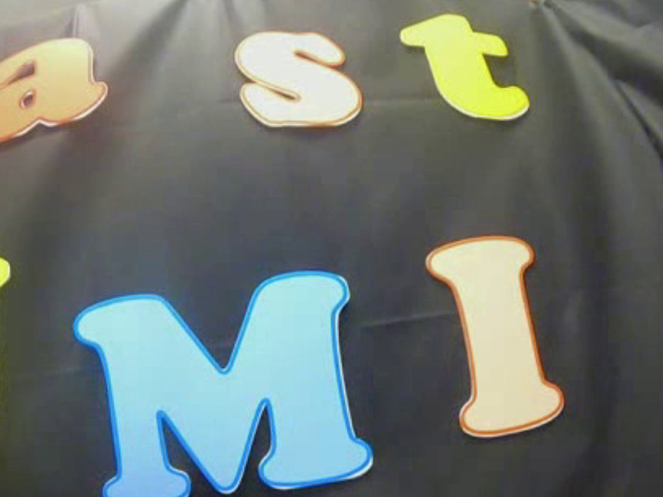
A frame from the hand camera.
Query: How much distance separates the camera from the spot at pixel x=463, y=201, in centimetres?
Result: Estimated at 75.5 centimetres.
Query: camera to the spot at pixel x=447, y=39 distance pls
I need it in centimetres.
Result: Roughly 90.2 centimetres.
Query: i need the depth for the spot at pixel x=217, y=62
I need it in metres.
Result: Looks like 0.788 metres.
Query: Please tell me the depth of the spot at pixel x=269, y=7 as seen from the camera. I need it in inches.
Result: It's roughly 34.7 inches from the lens.
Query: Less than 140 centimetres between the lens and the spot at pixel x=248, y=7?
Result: Yes.
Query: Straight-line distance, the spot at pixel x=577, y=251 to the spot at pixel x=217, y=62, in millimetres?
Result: It comes to 636 millimetres.
